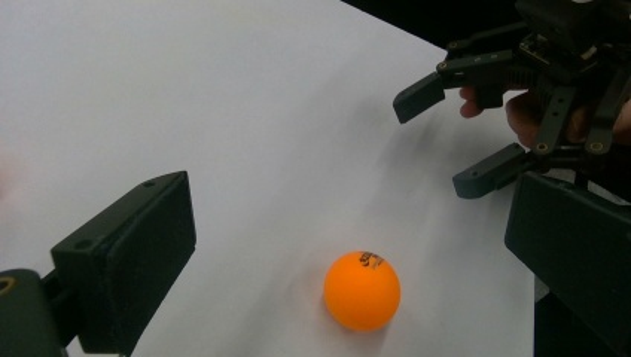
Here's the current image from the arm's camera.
- depth from camera for the orange ball at (362, 287)
A rough figure will do.
- 6 inches
- In this image, is the orange ball at (362, 287) narrower than 0.7 inches?
- no
